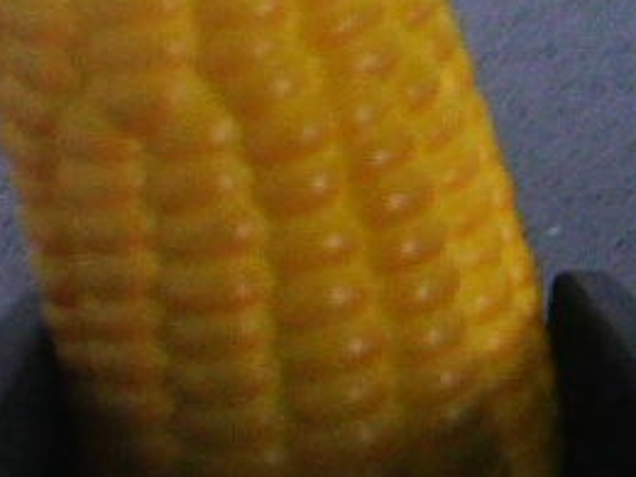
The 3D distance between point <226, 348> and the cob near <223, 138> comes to 0.7 inches.
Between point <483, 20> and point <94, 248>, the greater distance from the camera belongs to point <483, 20>.
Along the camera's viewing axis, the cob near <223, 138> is 3.6 inches out.
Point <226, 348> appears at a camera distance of 3.8 inches.
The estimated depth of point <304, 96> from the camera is 3.6 inches.
